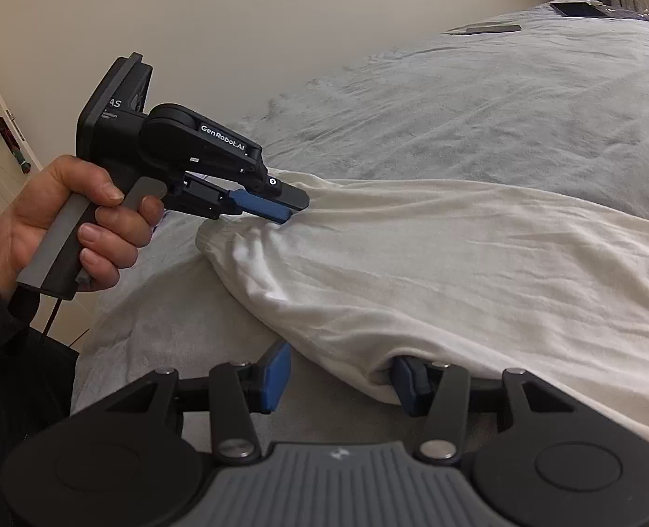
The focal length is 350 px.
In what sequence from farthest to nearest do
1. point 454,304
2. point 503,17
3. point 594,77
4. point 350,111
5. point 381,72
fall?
point 503,17
point 381,72
point 350,111
point 594,77
point 454,304

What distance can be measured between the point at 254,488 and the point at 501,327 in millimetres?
132

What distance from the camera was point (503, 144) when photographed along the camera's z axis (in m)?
0.257

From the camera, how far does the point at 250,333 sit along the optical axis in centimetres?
21.3

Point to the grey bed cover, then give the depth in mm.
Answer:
[520,97], 316 mm

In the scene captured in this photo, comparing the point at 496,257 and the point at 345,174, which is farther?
the point at 345,174

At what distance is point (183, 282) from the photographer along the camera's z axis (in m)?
0.300

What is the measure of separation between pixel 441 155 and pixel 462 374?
0.244 metres

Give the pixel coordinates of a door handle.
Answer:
[6,136]

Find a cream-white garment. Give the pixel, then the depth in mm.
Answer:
[451, 259], 183 mm

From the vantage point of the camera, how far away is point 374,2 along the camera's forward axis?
1222 mm

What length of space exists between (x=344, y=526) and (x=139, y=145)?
23.5cm

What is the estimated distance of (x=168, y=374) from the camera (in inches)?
3.37

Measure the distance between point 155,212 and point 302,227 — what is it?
113 mm

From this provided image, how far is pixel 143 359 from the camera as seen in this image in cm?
24.0

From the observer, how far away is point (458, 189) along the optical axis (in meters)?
0.232

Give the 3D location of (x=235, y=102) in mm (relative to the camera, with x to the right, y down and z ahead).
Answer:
(-378, -674, 1306)

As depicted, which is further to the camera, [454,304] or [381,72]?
[381,72]

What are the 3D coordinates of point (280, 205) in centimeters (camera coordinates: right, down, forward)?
(-3.6, -4.7, 27.5)

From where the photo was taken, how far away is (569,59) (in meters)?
0.369
